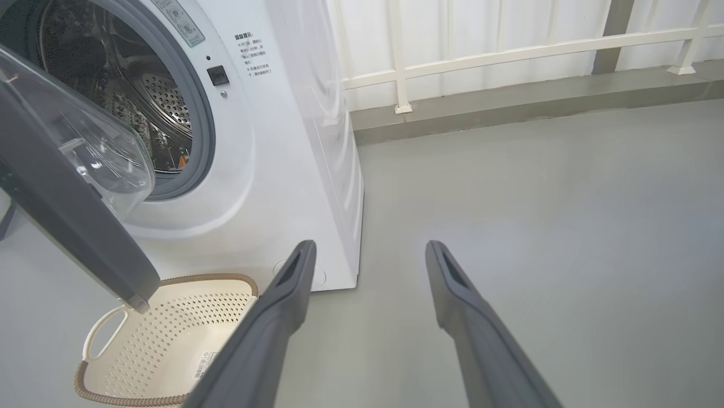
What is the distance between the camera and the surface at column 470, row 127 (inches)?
39.0 in.
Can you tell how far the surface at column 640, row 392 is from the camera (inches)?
12.7 in.
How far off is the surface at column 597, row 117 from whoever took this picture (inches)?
34.5 in.
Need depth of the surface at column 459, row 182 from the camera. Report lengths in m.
0.764 m.
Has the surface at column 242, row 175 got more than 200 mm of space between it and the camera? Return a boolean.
True
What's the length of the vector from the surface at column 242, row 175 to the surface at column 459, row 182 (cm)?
57.1 cm.
